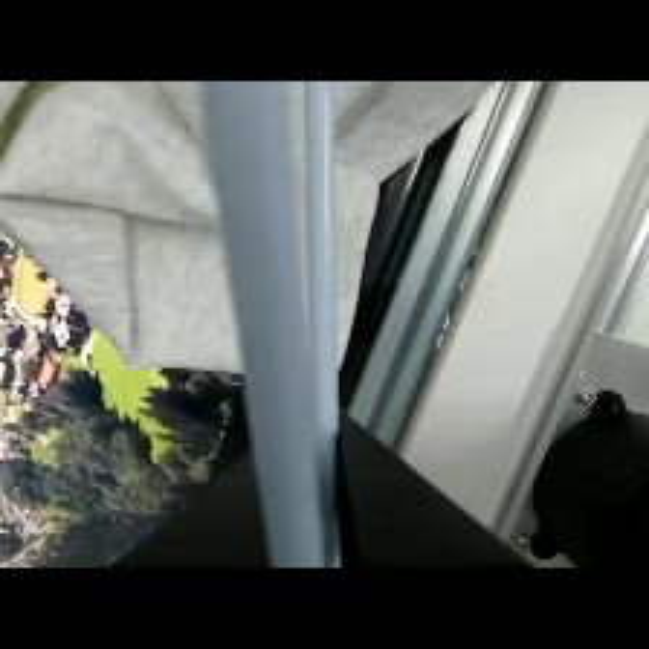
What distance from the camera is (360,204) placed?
0.355 metres

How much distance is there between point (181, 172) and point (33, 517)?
0.214 metres

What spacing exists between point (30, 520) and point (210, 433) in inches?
4.48

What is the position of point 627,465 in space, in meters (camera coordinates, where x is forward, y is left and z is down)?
(0.374, -0.175, 0.069)

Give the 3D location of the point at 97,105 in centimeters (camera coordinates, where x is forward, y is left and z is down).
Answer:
(33.0, 9.8, -10.9)

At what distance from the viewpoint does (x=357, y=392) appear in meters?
0.411

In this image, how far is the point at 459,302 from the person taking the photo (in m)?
0.406

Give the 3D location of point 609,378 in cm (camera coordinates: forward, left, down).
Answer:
(42.1, -18.6, 2.5)

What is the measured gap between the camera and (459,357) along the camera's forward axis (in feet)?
1.354

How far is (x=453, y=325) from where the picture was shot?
40.8 centimetres

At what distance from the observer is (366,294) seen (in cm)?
40.0

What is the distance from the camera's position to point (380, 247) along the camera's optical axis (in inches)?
15.56

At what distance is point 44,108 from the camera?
32.7 centimetres

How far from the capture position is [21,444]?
1.272 ft

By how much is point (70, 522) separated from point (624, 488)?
0.306 meters

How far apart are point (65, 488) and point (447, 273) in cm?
25.1

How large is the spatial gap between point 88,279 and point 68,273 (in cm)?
1.0

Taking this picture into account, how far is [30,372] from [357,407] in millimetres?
185
